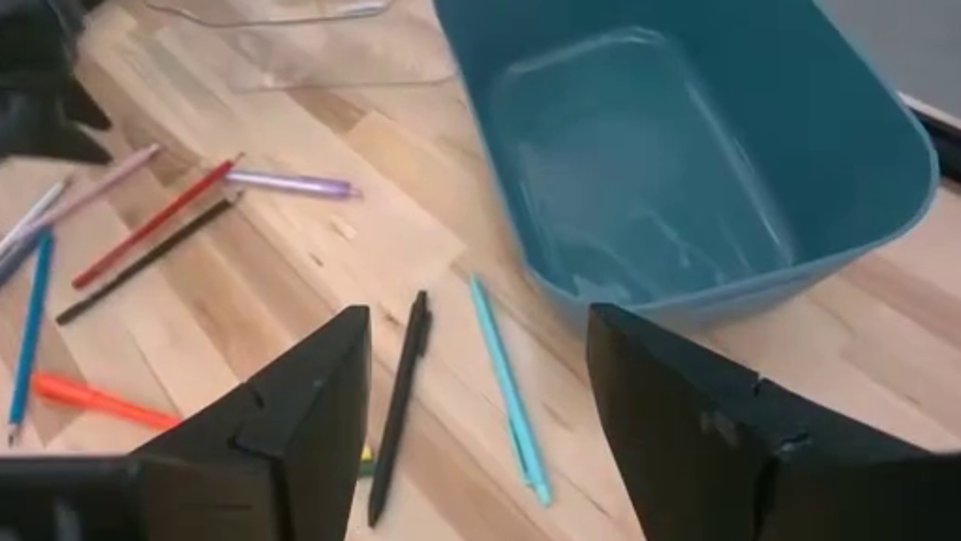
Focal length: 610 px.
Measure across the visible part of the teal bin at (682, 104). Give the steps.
Actual size ≈ 21.1 cm
Edge pixels: (491, 165), (843, 39)
Apparent size = √((843 - 491)² + (165 - 39)²) = 374 px
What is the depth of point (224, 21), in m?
0.605
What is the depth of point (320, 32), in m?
0.562
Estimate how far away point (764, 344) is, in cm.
35.0
